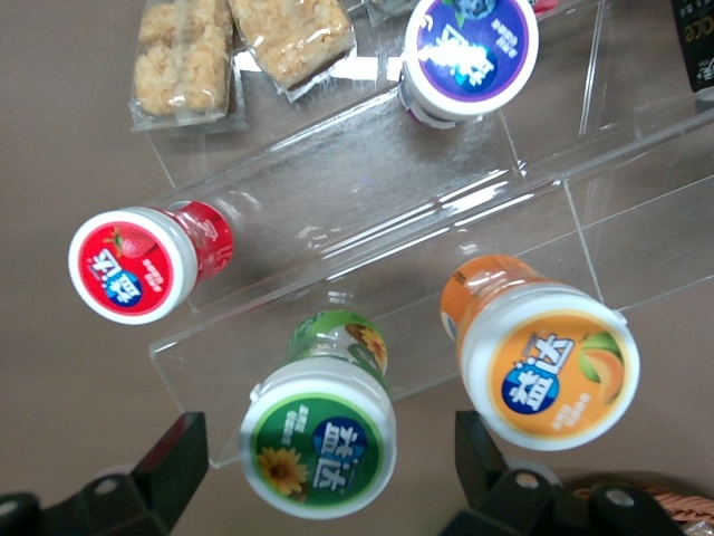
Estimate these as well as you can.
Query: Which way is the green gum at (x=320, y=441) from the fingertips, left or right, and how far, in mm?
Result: Left by 4 millimeters.
